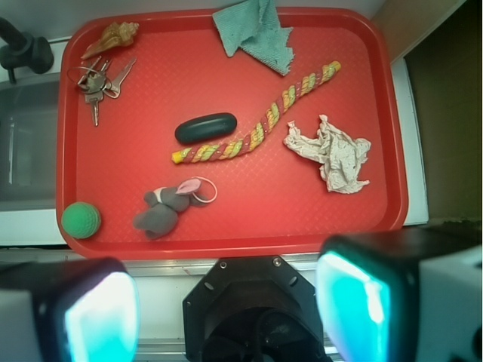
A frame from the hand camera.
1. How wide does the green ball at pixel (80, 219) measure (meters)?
0.040 meters
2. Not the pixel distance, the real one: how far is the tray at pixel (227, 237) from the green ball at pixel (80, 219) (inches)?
6.4 inches
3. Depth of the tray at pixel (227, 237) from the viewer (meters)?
0.289 meters
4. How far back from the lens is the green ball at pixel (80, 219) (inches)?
10.2 inches
